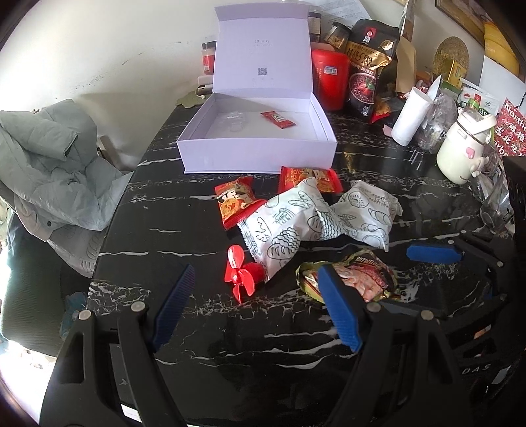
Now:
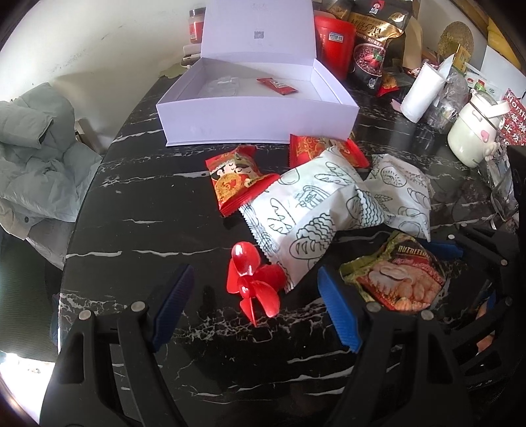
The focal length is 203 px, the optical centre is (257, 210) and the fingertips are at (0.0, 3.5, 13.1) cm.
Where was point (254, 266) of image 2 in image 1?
[240, 263]
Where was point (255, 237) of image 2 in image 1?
[247, 244]
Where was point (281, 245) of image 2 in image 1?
[263, 250]
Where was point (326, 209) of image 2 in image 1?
[291, 224]
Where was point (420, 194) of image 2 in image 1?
[380, 213]
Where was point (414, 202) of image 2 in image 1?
[373, 219]
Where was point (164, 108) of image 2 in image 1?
[182, 144]
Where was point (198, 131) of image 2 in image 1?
[209, 163]
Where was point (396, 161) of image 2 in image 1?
[365, 186]
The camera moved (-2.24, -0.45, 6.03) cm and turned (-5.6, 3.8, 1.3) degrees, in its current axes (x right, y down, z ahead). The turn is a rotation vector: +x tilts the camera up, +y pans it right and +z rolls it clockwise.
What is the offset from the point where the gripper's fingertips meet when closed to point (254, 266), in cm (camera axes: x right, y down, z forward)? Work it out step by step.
Match in image 1: (240, 263)
Lens distortion: small
With the camera's turn undone = (240, 263) rotated by (5.6, -3.8, -1.3) degrees = (228, 243)
Disparity in x = 228 − 254 = -26 px
Pixels from centre = 228 − 257 = -29 px
Depth = (focal length × move right − pixels from centre × move ahead) ÷ disparity = (203 × (-2.24) − (-29) × 6.03) ÷ (-26) = (-454.72 − (-174.87)) ÷ (-26) = -279.85 ÷ (-26) = 10.8 cm
Right of the camera = (x − centre x) × depth ÷ focal length = (254 − 257) × 10.8 ÷ 203 = -0.2 cm
Down from the camera = (y − centre y) × depth ÷ focal length = (266 − 210) × 10.8 ÷ 203 = 3.0 cm
Offset = (right, down, depth) − fingertips = (-0.2, 3.0, 10.8) − (0.0, 3.5, 13.1) = (-0.2, -0.5, -2.3) cm
Would the fingertips close on that exact spot? yes
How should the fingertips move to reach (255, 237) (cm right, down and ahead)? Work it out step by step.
Match in image 1: (247, 244)
Lens distortion: small
With the camera's turn undone = (247, 244) rotated by (5.6, -3.8, -1.3) degrees = (234, 224)
Disparity in x = 234 − 255 = -21 px
Pixels from centre = 234 − 257 = -23 px
Depth = (focal length × move right − pixels from centre × move ahead) ÷ disparity = (203 × (-2.24) − (-23) × 6.03) ÷ (-21) = (-454.72 − (-138.69)) ÷ (-21) = -316.03 ÷ (-21) = 15.0 cm
Right of the camera = (x − centre x) × depth ÷ focal length = (255 − 257) × 15.0 ÷ 203 = -0.1 cm
Down from the camera = (y − centre y) × depth ÷ focal length = (237 − 210) × 15.0 ÷ 203 = 2.0 cm
Offset = (right, down, depth) − fingertips = (-0.1, 2.0, 15.0) − (0.0, 3.5, 13.1) = (-0.1, -1.5, 1.9) cm
Would the fingertips close on that exact spot? no
